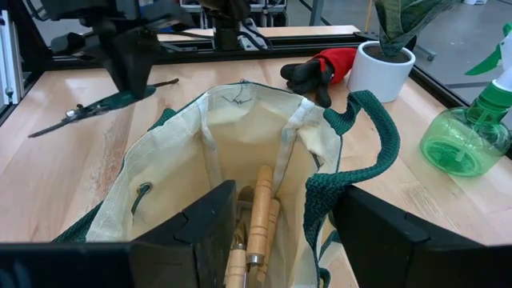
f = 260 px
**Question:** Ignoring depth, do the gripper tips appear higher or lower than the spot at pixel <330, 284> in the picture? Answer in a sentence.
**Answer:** The gripper tips are higher in the picture.

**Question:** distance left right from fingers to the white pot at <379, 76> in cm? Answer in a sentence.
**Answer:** The lateral shift required before the jaws line up with the white pot at <379, 76> is 19.3 cm to the right.

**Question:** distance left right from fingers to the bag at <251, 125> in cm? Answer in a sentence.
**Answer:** The lateral shift required before the jaws line up with the bag is 1.6 cm to the left.

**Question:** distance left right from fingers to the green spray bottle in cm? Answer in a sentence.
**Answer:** The lateral shift required before the jaws line up with the green spray bottle is 24.9 cm to the right.

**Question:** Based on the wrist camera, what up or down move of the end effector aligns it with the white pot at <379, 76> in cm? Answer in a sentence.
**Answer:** In the end effector frame, the vertical misalignment between the approach axis and the white pot at <379, 76> is 1.3 cm up.

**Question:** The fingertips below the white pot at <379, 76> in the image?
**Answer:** Yes.

